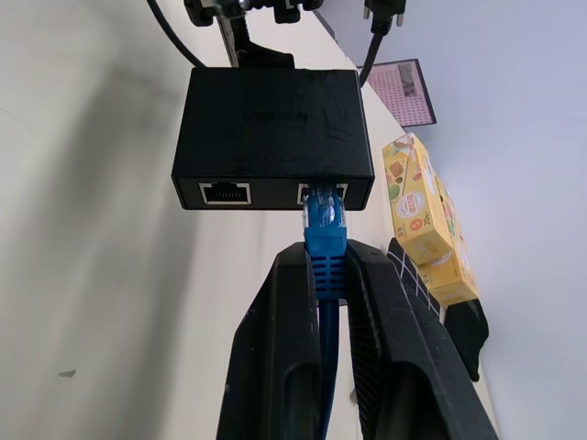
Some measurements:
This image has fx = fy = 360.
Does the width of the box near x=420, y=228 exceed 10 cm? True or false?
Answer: False
